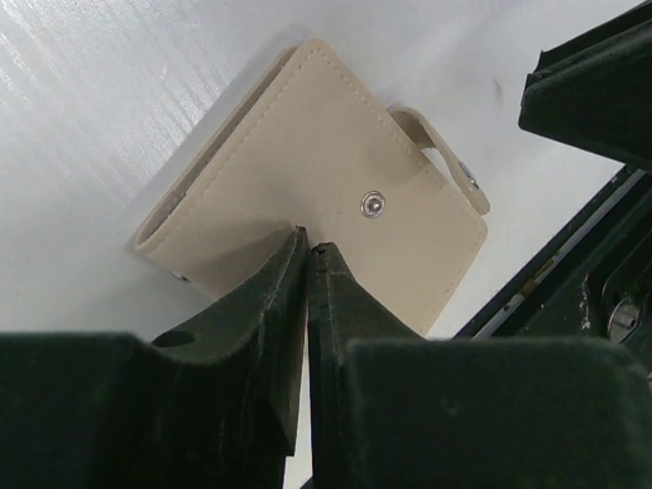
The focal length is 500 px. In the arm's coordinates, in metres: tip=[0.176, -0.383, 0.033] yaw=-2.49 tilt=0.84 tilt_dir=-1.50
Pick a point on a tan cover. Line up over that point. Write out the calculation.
Tan cover: pixel (308, 142)
Spot straight below the gripper: (306, 254)
Gap right in the image: about 0.003 m
Gap up in the image: about 0.033 m
Image right, in the arm's axes = (cos(yaw), sin(yaw)) = (cos(-2.49), sin(-2.49)) = (-0.795, -0.606)
Image up, in the arm's axes = (-sin(yaw), cos(yaw)) = (0.606, -0.795)
Move = gap right * image right + gap up * image up = 0.003 * (-0.795, -0.606) + 0.033 * (0.606, -0.795) = (0.018, -0.028) m
Goal = tip + move = (0.176, -0.383) + (0.018, -0.028) = (0.194, -0.411) m
Distance to move = sqrt(0.018^2 + (-0.028)^2) = 0.033 m
Lined up already (within 0.02 m)? 0.033 >= 0.02, so no
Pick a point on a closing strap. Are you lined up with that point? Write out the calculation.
Closing strap: pixel (410, 119)
Spot straight below the gripper: (306, 254)
Gap right in the image: about 0.043 m
Gap up in the image: about 0.039 m
Image right, in the arm's axes = (cos(yaw), sin(yaw)) = (cos(-2.49), sin(-2.49)) = (-0.795, -0.606)
Image up, in the arm's axes = (-sin(yaw), cos(yaw)) = (0.606, -0.795)
Move = gap right * image right + gap up * image up = 0.043 * (-0.795, -0.606) + 0.039 * (0.606, -0.795) = (-0.011, -0.057) m
Goal = tip + move = (0.176, -0.383) + (-0.011, -0.057) = (0.165, -0.440) m
Distance to move = sqrt((-0.011)^2 + (-0.057)^2) = 0.058 m
Lined up (within 0.02 m)? 0.058 >= 0.02, so no
